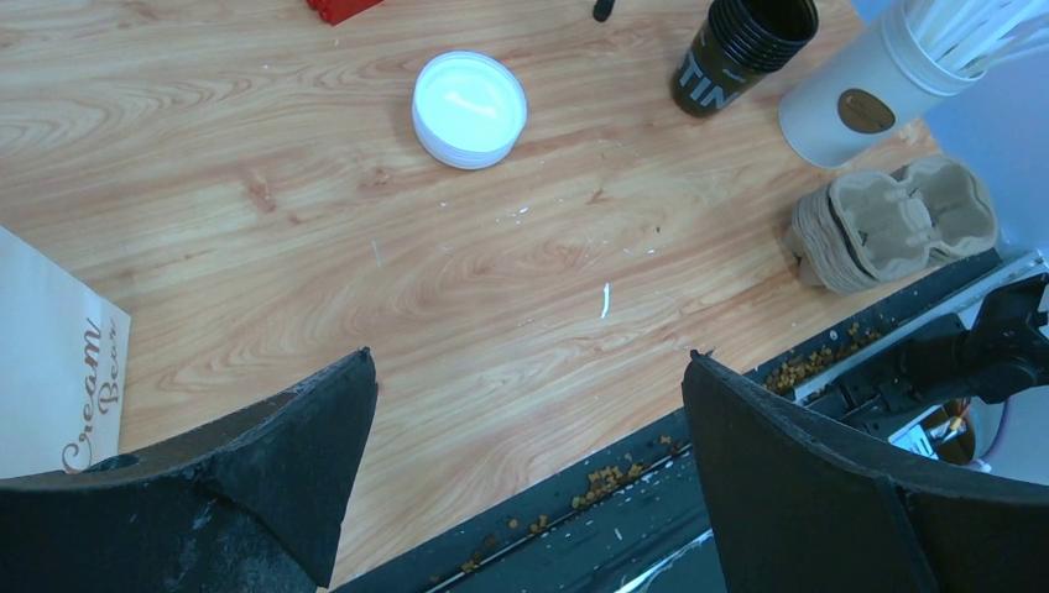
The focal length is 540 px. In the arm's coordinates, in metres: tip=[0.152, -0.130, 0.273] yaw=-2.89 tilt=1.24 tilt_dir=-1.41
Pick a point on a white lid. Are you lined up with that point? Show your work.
White lid: pixel (468, 101)
Spot straight below the gripper: (426, 440)
Gap right in the picture ≈ 0.008 m
Gap up in the picture ≈ 0.268 m
Picture right, in the arm's axes = (cos(yaw), sin(yaw)) = (cos(-2.89), sin(-2.89)) = (-0.969, -0.249)
Picture up, in the arm's axes = (-sin(yaw), cos(yaw)) = (0.249, -0.969)
Move = gap right · picture right + gap up · picture up = 0.008 · (-0.969, -0.249) + 0.268 · (0.249, -0.969) = (0.059, -0.262) m
Target = tip + move = (0.152, -0.130) + (0.059, -0.262) = (0.211, -0.392) m
Distance to move = √(0.059² + (-0.262)²) = 0.269 m
Lined up (within 0.02 m)? 0.269 ≥ 0.02, so no
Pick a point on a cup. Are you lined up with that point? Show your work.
Cup: pixel (755, 31)
Spot straight below the gripper: (426, 440)
Gap right in the picture ≈ 0.238 m
Gap up in the picture ≈ 0.340 m
Picture right, in the arm's axes = (cos(yaw), sin(yaw)) = (cos(-2.89), sin(-2.89)) = (-0.969, -0.249)
Picture up, in the arm's axes = (-sin(yaw), cos(yaw)) = (0.249, -0.969)
Move = gap right · picture right + gap up · picture up = 0.238 · (-0.969, -0.249) + 0.340 · (0.249, -0.969) = (-0.146, -0.389) m
Target = tip + move = (0.152, -0.130) + (-0.146, -0.389) = (0.006, -0.519) m
Distance to move = √((-0.146)² + (-0.389)²) = 0.415 m
Lined up (within 0.02 m)? 0.415 ≥ 0.02, so no
